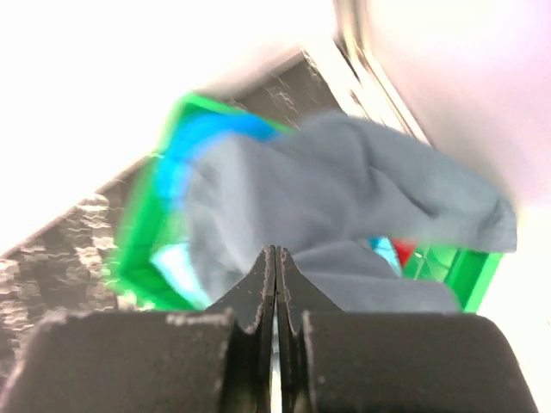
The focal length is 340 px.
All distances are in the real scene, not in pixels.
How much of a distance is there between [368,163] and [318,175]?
4.8 centimetres

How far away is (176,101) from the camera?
409 millimetres

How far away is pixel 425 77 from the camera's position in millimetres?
314

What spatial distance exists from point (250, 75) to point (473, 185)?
29.1 centimetres

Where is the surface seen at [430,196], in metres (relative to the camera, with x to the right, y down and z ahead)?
(0.136, -0.012, 0.302)

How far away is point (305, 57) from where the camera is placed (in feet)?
1.411

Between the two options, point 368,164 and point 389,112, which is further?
point 389,112

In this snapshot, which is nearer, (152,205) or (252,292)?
(252,292)

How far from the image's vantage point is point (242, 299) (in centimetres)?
8.8

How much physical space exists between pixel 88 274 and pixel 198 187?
31.4 cm

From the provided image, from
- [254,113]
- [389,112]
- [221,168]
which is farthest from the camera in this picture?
[254,113]

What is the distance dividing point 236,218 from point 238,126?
0.372 ft

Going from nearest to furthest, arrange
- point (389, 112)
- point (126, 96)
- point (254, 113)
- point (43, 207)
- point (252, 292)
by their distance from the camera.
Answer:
1. point (252, 292)
2. point (126, 96)
3. point (389, 112)
4. point (254, 113)
5. point (43, 207)

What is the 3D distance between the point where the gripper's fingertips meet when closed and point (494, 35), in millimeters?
178

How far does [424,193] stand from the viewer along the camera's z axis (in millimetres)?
302

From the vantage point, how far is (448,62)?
25.7cm

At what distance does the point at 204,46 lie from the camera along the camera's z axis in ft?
1.149

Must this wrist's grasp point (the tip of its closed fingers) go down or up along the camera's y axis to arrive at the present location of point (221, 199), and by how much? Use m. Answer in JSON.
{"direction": "up", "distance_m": 0.029}

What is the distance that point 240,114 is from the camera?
0.353 m

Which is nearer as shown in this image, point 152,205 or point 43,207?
point 152,205

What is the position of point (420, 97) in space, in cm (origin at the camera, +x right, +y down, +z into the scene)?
(15.0, -12.0, 35.6)

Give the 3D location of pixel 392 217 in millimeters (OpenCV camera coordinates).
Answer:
(100, 6, 298)

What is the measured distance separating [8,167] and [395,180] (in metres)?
0.421

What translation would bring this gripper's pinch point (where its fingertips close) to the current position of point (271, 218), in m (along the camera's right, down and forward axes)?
(-0.004, -0.013, 0.117)

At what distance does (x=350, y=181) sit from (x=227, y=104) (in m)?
0.233

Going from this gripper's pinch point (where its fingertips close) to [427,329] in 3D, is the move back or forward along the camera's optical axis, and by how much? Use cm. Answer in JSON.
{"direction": "back", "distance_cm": 11.6}

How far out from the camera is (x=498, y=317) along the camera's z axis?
1.113 feet
